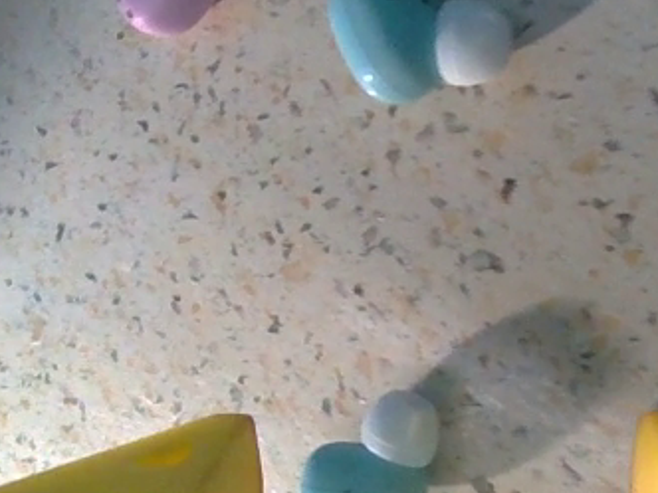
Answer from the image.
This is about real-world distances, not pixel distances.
<question>How far does pixel column 8, row 58 sit from pixel column 458, row 408?</question>
<answer>12.3 cm.</answer>
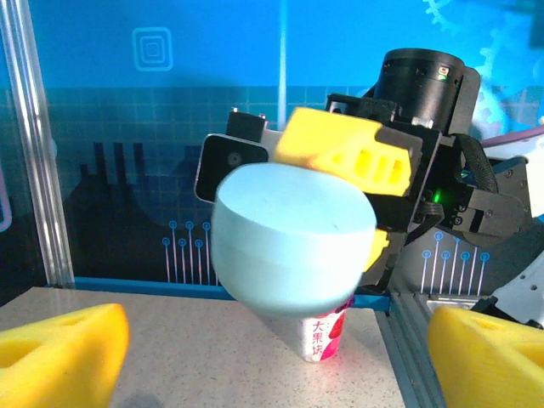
<question>How far does pixel column 339, row 160 sit from pixel column 440, row 248?</question>
<answer>61.6 cm.</answer>
